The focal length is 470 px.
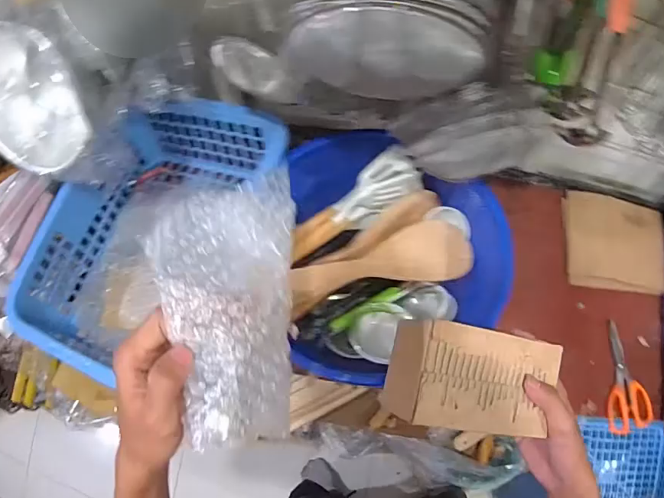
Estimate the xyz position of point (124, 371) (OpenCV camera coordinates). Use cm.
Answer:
(-12.6, 7.4, 25.9)

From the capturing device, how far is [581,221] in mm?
722

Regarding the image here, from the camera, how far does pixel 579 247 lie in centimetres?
70.5

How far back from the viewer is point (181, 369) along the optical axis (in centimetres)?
25.1

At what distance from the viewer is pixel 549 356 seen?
0.364 metres

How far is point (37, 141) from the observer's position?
1.531ft

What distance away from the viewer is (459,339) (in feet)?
1.147

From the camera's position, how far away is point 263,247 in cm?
30.9

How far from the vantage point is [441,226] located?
2.088 ft

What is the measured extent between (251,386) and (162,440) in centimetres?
6.6

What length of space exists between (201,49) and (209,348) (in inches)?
15.74

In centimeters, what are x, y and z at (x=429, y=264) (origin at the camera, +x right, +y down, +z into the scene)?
(12.9, 2.1, 61.6)

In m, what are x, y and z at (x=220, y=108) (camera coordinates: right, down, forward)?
(-0.167, -0.208, 0.664)

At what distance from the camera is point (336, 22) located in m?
0.323
